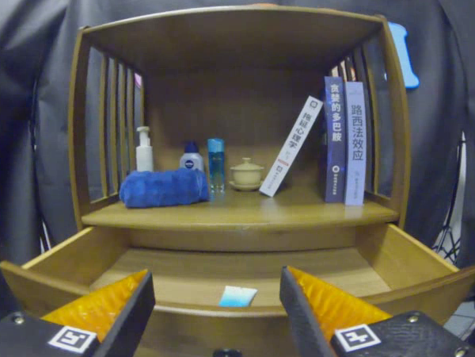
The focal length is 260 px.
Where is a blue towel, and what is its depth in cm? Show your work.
Position in the image: (172, 186)
Edge pixels: (120, 191), (207, 184)
Size in the image = sqrt((207 - 120)**2 + (191 - 184)**2) = 87 px
Actual size ~ 16.9 cm
Depth = focal length * actual size / size in the image = 260 * 16.9 / 87 = 50.5 cm
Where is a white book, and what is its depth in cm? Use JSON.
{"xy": [313, 105], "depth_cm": 49.6}
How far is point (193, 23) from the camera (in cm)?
38.0
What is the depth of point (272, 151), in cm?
70.4
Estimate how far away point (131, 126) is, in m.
0.616
